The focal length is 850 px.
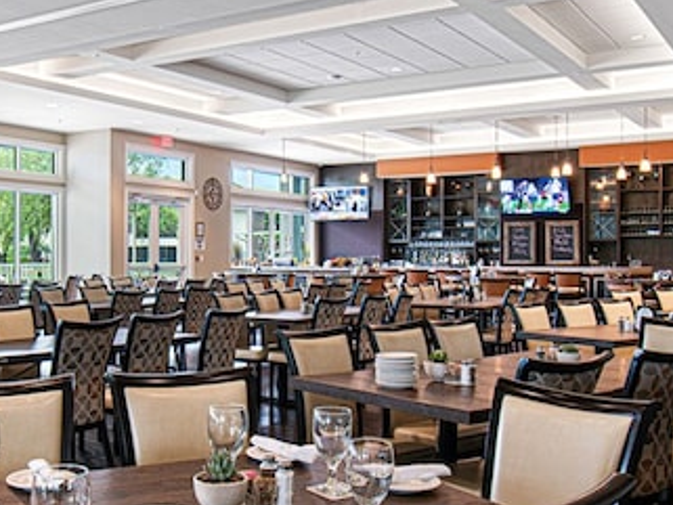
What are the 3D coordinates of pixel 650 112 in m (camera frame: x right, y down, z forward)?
(4.70, -2.12, 13.67)

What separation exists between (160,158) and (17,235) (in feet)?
9.64

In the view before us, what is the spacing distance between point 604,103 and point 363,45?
12.3 ft

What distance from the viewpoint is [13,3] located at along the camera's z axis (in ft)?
20.4

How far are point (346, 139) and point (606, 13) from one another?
864 cm

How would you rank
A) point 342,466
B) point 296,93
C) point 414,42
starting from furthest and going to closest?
point 296,93
point 414,42
point 342,466

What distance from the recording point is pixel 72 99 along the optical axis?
10909 millimetres

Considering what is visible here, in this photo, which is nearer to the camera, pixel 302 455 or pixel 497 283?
pixel 302 455

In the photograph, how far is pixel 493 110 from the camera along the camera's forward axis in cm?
1241

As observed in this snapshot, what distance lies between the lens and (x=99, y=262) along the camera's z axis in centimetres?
1384

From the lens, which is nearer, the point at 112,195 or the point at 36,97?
the point at 36,97

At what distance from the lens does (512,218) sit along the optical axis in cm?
1723

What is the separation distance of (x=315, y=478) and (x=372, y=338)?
90.0 inches

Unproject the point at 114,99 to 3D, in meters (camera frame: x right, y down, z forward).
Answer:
(-2.96, -2.04, 11.10)

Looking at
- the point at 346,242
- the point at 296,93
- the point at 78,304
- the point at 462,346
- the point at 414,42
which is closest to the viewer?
the point at 462,346

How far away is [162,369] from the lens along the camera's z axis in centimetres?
532

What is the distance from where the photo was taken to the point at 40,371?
5.05 metres

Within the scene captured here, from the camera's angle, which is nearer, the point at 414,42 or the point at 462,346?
the point at 462,346

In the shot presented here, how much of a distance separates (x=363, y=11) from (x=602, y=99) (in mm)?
4578

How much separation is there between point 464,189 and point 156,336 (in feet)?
44.0

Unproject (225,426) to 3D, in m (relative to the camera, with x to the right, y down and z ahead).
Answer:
(-0.25, 0.38, 1.85)

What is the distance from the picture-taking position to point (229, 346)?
6.05 meters

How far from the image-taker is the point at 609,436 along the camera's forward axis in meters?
2.14
